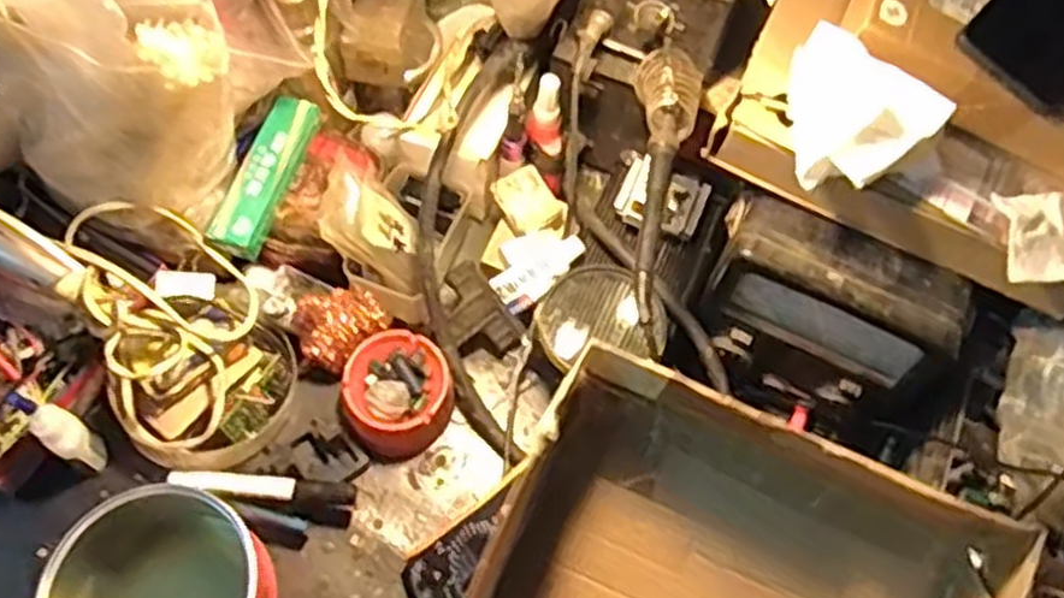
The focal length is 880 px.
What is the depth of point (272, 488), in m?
0.63
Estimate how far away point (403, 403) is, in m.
0.67
